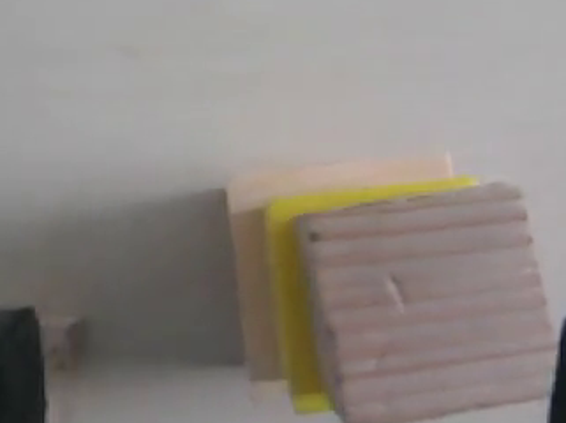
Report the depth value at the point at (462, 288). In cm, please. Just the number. 19.2
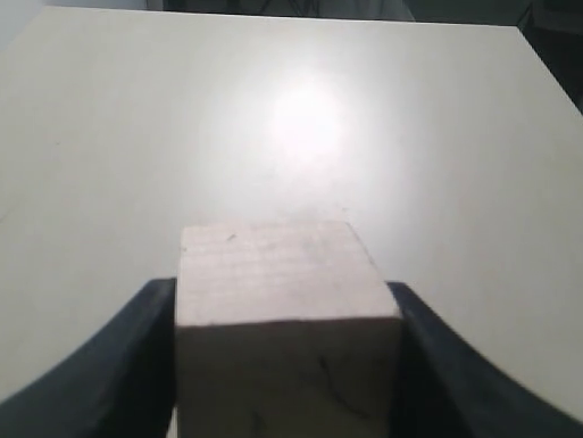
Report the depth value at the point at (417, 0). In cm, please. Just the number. 219.8
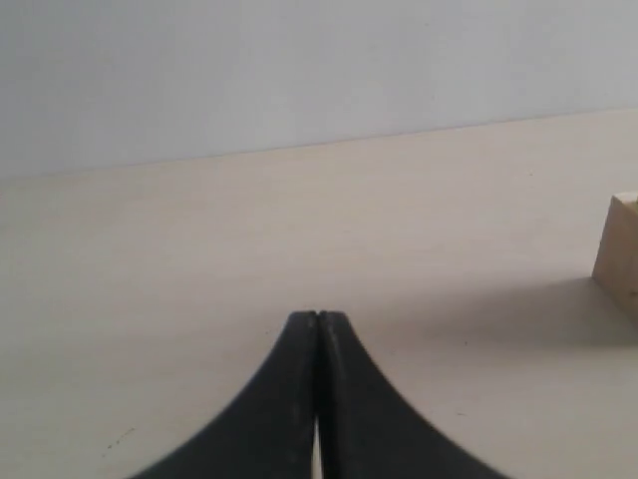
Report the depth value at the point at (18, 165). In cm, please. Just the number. 65.6
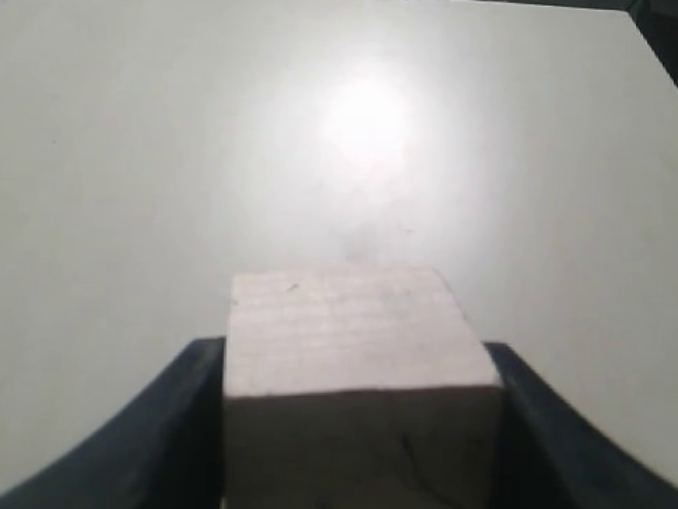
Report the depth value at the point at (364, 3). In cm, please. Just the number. 77.7
